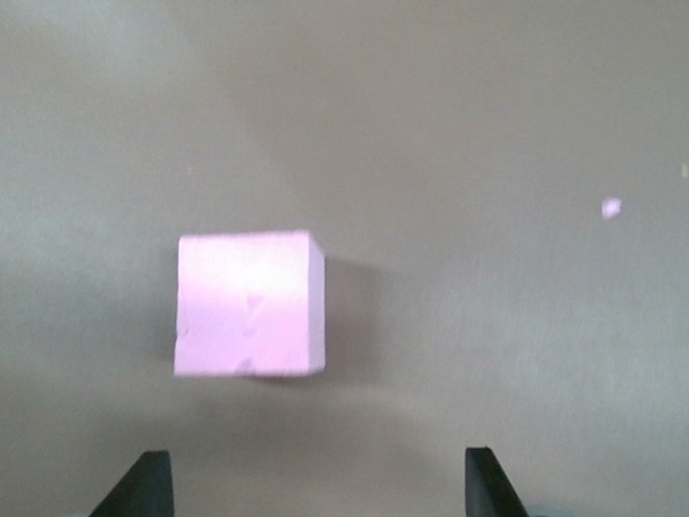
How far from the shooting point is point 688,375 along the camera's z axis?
26.4 centimetres

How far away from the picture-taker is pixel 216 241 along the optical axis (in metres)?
0.236

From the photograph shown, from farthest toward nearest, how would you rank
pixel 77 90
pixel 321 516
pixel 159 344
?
pixel 77 90
pixel 159 344
pixel 321 516

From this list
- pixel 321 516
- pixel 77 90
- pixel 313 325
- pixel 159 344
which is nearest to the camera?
pixel 313 325

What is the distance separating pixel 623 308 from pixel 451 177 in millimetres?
115

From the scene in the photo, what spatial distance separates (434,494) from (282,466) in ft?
0.264

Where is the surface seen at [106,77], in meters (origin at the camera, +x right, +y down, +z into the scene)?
(-0.142, -0.108, 0.313)

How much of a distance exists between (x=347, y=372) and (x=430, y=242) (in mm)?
84

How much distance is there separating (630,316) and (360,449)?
0.159 metres

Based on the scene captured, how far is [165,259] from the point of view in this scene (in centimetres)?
29.4

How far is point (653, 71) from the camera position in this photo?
0.290 meters

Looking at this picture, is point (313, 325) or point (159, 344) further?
point (159, 344)

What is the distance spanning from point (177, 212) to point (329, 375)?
4.94 inches

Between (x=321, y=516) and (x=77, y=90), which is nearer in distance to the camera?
(x=321, y=516)

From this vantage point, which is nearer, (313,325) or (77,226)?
(313,325)

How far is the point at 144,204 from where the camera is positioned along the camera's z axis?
0.300 metres

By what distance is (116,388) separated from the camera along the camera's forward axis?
0.936 feet

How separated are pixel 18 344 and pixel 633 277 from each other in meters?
0.341

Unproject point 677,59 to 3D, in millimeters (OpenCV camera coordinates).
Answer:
(188, -112, 289)

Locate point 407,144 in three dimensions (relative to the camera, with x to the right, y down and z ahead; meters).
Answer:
(0.036, -0.064, 0.294)

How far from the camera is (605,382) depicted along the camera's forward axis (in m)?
0.267

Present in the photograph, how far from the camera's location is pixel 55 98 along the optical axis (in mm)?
314

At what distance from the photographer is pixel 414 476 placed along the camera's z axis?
0.875ft
